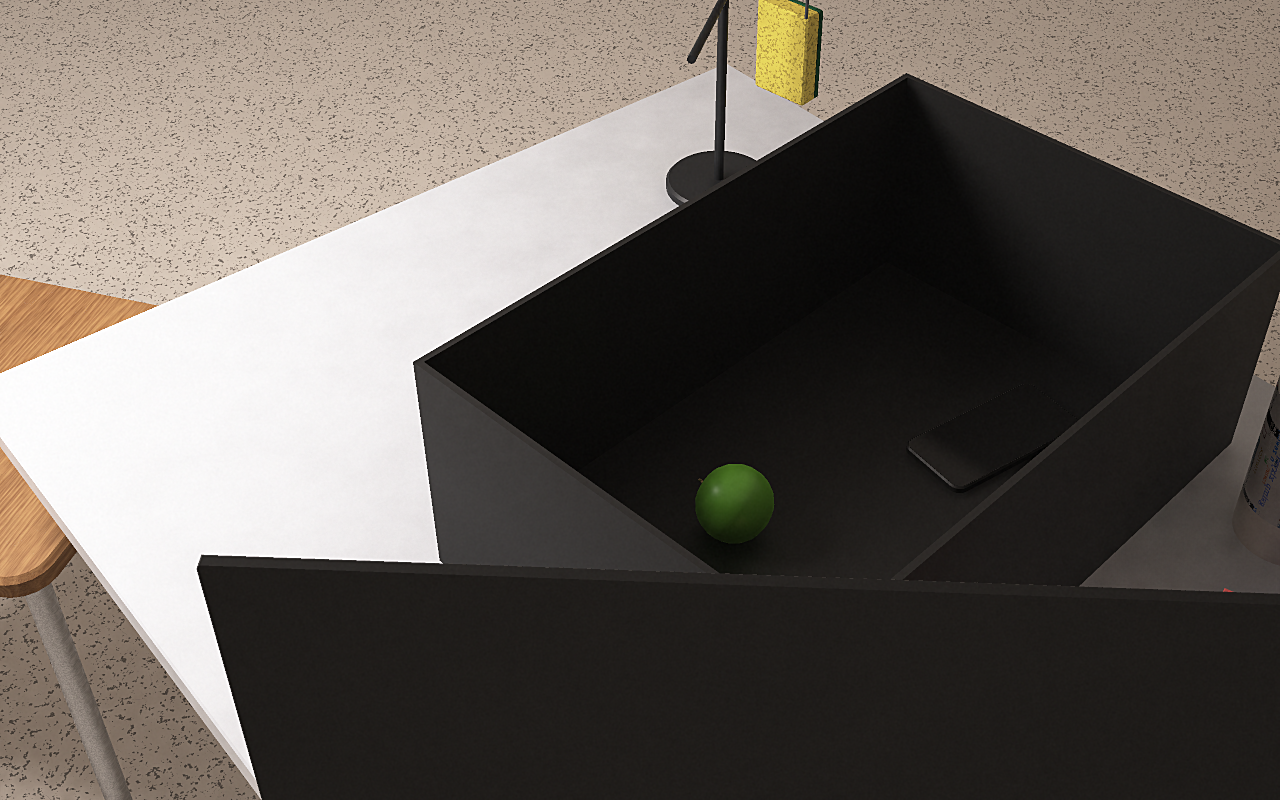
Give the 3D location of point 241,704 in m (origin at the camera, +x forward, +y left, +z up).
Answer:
(0.729, 0.182, -0.139)

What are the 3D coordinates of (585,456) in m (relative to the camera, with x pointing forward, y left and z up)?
(1.430, 0.049, -0.050)

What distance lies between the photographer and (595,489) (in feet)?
3.628

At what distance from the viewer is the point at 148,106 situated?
3.109 m

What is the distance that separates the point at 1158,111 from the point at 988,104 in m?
0.321

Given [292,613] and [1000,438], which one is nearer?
[292,613]

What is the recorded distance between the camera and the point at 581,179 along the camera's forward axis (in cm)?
178.8

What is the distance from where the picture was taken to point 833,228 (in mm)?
1553

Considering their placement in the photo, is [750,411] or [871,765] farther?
[750,411]

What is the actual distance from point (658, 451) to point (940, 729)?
75.4 centimetres

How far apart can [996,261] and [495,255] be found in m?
0.515

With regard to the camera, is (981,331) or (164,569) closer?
(164,569)

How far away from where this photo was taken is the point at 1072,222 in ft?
4.785

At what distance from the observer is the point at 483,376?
1271 mm

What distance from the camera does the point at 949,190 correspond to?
1549 mm

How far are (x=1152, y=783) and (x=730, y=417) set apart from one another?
0.785 m

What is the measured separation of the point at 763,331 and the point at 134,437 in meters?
0.599

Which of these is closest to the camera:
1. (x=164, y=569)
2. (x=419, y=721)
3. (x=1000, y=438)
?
(x=419, y=721)

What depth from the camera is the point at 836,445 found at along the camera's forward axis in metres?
1.454

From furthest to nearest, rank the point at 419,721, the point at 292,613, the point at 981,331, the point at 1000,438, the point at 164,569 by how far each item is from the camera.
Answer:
the point at 981,331 → the point at 1000,438 → the point at 164,569 → the point at 419,721 → the point at 292,613

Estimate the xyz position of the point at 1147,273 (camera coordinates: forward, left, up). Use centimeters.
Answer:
(142.5, -45.2, 11.3)

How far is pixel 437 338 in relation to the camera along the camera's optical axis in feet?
5.181

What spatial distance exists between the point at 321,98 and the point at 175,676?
6.663 ft
